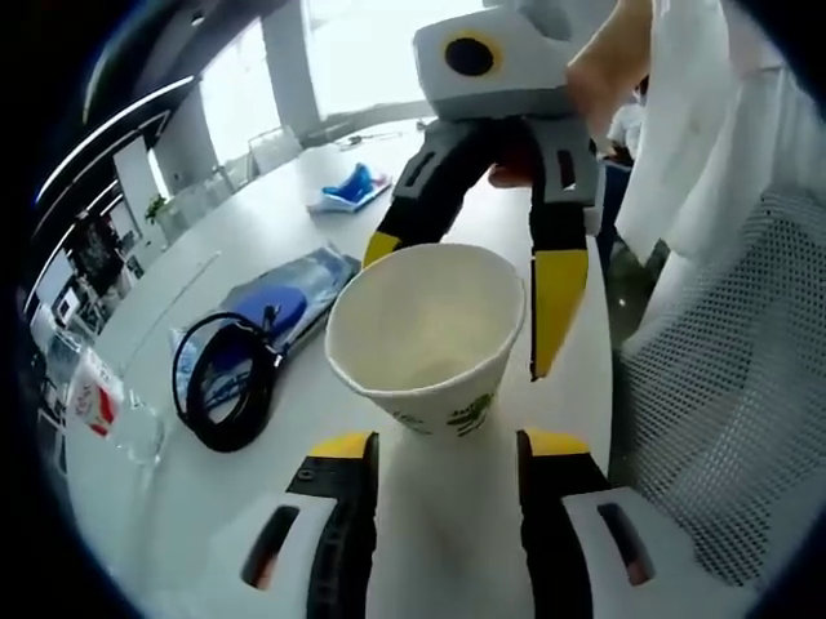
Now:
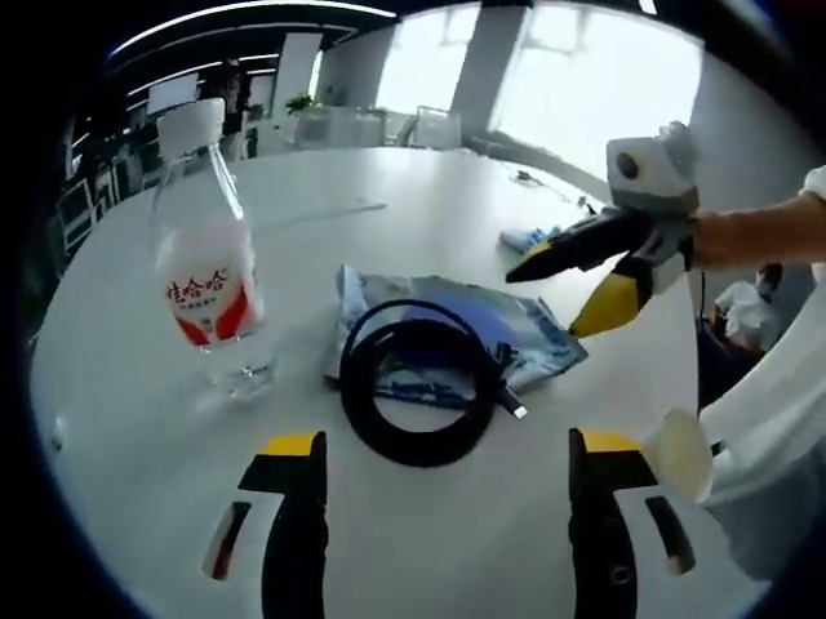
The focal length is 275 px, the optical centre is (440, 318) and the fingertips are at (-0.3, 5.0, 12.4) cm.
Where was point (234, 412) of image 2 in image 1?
[156, 476]
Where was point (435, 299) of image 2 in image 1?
[228, 308]
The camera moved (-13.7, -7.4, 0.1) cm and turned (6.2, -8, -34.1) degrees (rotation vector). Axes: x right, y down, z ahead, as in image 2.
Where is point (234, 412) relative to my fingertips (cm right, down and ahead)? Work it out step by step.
In image 1: (156, 476)
Lens distortion: too large to triangulate
Depth ≈ 13.9 cm
Right of the camera ≈ -14.0 cm
Down from the camera ≈ 6.4 cm
From the fingertips = (right, down, depth) − fingertips = (-14.0, 6.4, 13.9) − (-0.3, 5.0, 12.4) = (-13.7, 1.4, 1.5) cm
Between the fingers? no
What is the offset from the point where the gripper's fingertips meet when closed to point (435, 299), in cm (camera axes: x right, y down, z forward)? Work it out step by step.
In image 1: (228, 308)
Lens distortion: too large to triangulate
Depth ≈ 25.2 cm
Right of the camera = (x − centre x) × depth / focal length = (435 − 440) × 25.2 / 275 = -0.5 cm
Down from the camera = (y − centre y) × depth / focal length = (299 − 318) × 25.2 / 275 = -1.7 cm
From the fingertips = (right, down, depth) − fingertips = (-0.5, -1.7, 25.2) − (-0.3, 5.0, 12.4) = (-0.2, -6.7, 12.8) cm
Between the fingers? no
